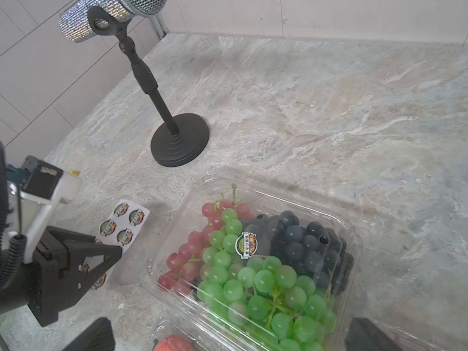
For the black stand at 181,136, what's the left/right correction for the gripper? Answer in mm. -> 91 mm to the left
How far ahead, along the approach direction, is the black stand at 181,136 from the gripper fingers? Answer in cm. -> about 38.4 cm
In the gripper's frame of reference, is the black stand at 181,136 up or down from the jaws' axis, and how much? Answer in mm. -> 43 mm down
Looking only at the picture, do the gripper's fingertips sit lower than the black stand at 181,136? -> yes
